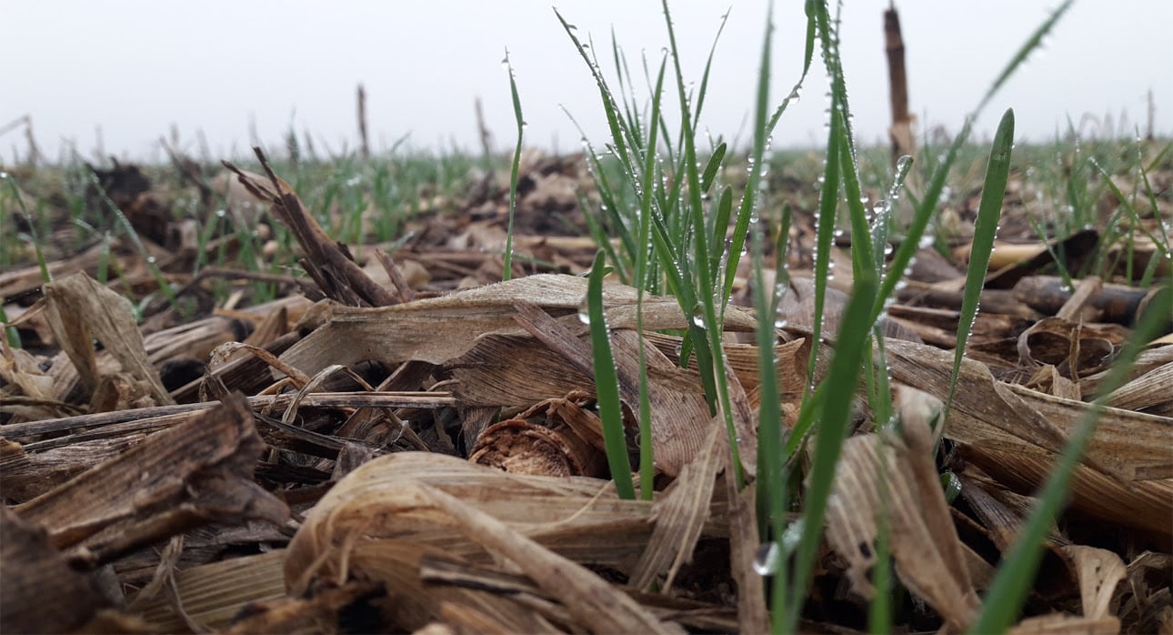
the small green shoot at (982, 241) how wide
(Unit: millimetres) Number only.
4
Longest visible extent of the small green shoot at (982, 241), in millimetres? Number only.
79
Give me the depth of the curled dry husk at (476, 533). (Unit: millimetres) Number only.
220
